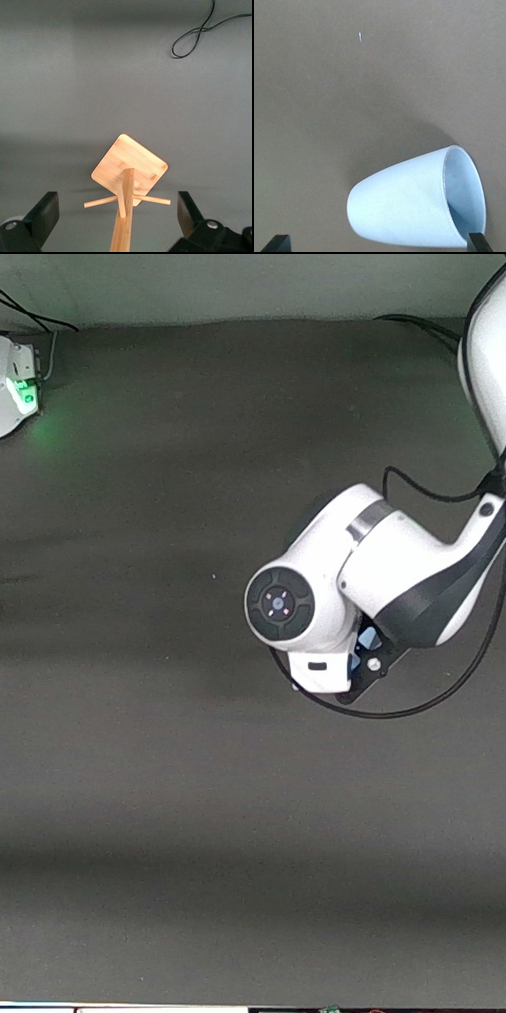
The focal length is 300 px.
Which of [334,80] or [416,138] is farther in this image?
[334,80]

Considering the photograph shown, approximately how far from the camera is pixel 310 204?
1.165ft

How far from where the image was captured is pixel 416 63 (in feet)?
0.892

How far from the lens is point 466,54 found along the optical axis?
25.0 centimetres

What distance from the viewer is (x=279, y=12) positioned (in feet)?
1.117

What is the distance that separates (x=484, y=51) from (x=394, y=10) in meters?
0.091

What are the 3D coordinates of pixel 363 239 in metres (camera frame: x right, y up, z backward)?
(-0.018, -0.124, -0.325)

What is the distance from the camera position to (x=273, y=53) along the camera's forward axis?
352mm

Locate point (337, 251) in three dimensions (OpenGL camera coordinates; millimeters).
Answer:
(-49, -145, -344)

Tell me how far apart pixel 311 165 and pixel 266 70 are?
123mm

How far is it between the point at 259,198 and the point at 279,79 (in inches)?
6.27

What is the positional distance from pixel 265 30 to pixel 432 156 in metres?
0.248

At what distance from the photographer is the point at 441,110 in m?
0.266

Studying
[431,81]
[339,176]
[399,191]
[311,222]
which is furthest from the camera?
[311,222]

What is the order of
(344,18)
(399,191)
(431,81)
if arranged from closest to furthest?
(399,191) → (431,81) → (344,18)

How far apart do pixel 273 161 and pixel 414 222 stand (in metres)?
0.222

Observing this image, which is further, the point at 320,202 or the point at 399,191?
the point at 320,202

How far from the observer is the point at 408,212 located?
0.221 meters

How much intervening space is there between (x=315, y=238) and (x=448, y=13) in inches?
11.19

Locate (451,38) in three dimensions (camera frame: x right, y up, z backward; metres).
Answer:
(0.060, 0.074, -0.255)

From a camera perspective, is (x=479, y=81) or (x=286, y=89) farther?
(x=286, y=89)

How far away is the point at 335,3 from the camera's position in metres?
0.305

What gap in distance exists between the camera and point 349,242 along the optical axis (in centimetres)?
33.4
